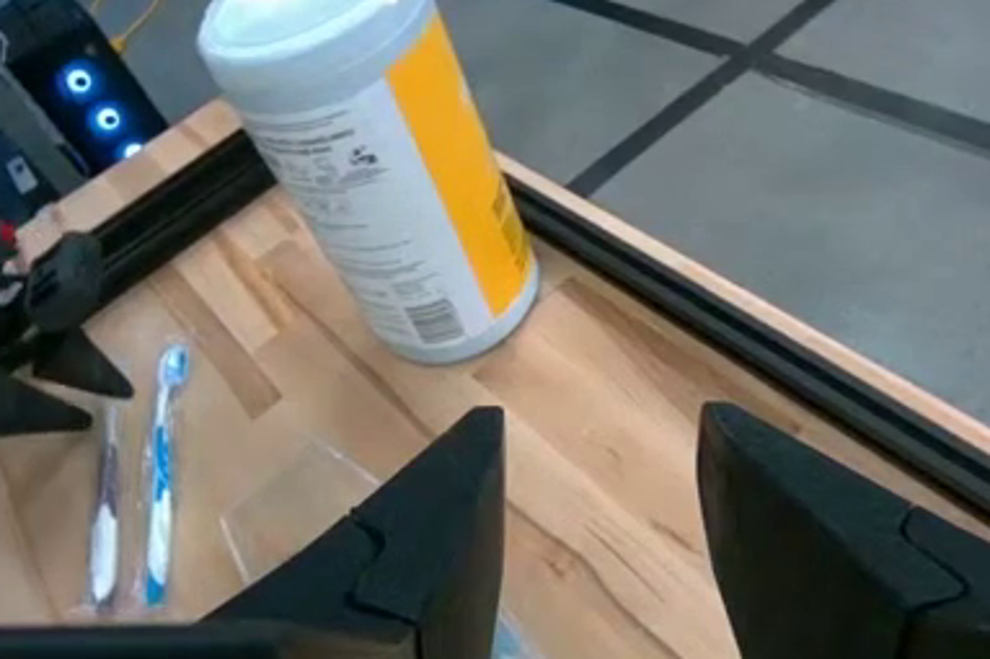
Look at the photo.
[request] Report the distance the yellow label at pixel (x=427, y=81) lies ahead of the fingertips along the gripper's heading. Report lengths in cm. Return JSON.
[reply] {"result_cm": 29.4}
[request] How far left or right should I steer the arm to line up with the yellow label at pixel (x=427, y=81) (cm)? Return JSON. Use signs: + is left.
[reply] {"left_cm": 6.0}
